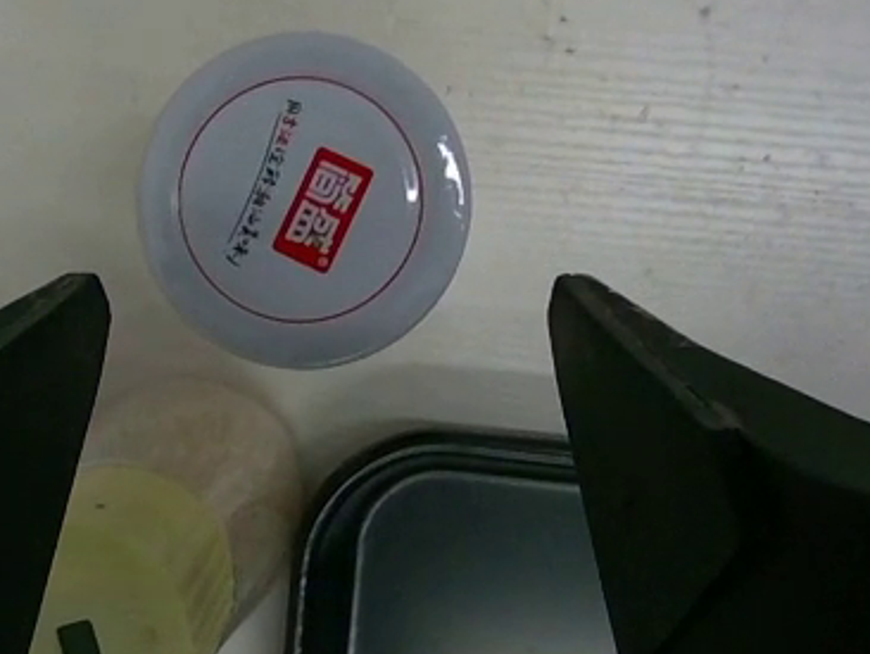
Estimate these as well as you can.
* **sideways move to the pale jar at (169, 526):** left: 2.9 cm
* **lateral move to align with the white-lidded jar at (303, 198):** left: 0.4 cm
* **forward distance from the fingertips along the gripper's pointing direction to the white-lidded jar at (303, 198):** 2.3 cm
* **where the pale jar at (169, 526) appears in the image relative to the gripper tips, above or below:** below
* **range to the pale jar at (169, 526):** 16.8 cm
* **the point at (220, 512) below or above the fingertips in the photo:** below
